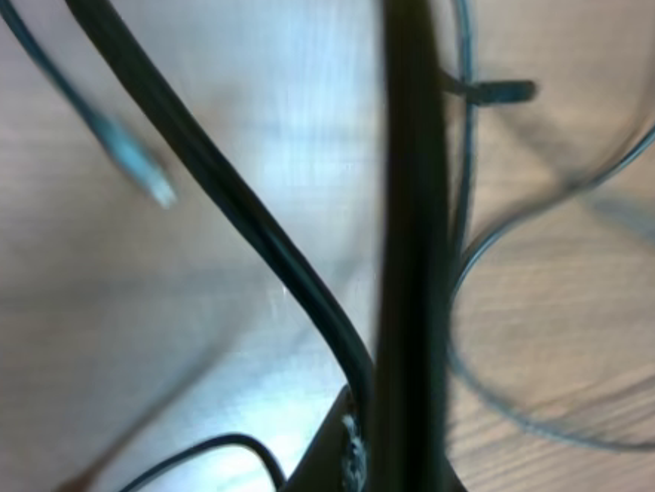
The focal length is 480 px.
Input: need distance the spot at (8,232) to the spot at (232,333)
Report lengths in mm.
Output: 91 millimeters
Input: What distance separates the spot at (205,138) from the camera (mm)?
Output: 197 millimeters
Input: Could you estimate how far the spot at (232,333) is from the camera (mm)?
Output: 218 millimeters
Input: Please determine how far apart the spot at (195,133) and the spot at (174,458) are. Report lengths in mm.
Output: 144 millimeters
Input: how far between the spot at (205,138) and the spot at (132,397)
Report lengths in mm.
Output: 113 millimeters
